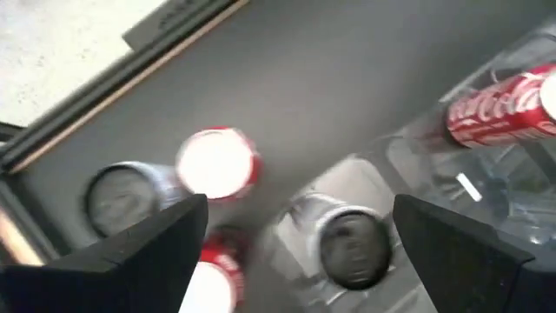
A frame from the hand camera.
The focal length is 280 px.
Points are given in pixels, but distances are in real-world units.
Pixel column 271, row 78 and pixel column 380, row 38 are 15.2 cm apart.
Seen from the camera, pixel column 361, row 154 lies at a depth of 35.4 cm.
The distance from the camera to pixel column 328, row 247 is 18.8 cm.
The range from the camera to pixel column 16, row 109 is 119.8 cm.
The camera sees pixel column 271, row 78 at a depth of 35.7 cm.
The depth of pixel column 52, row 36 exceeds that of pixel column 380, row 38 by 85.6 cm.
